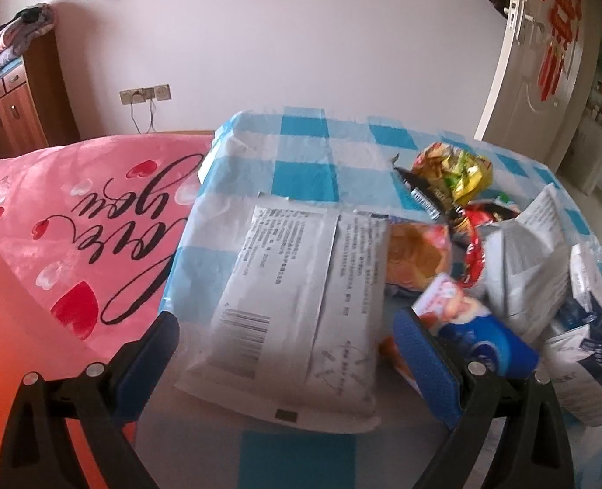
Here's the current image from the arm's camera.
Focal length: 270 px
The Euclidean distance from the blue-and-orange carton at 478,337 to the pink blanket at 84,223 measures 46.9 centimetres.
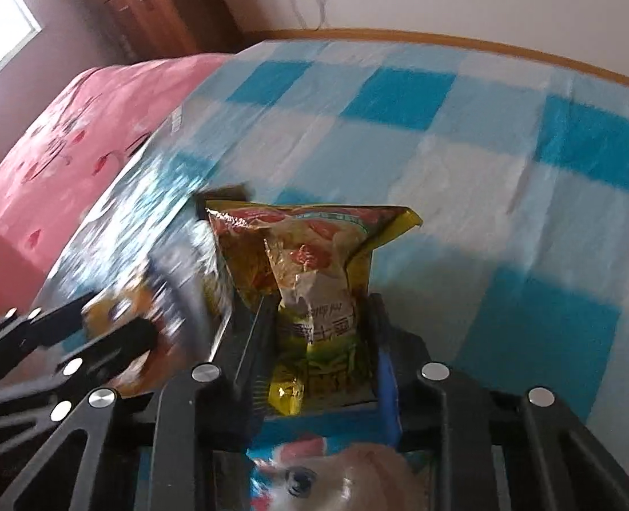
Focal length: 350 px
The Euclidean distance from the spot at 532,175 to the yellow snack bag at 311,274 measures 11.4 centimetres.
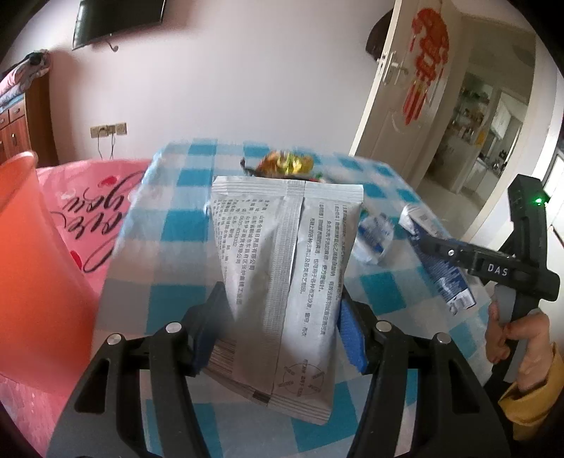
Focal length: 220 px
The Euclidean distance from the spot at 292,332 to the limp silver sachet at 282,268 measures 3.1 centimetres.
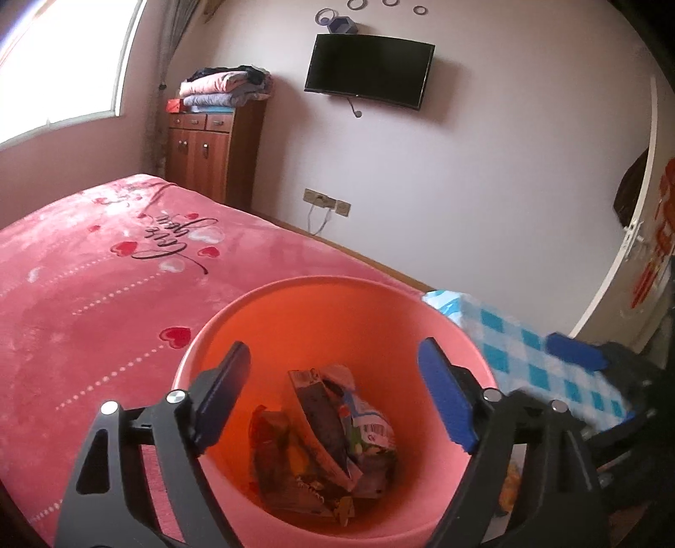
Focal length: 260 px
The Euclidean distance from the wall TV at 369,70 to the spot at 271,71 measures 78.1 centimetres.
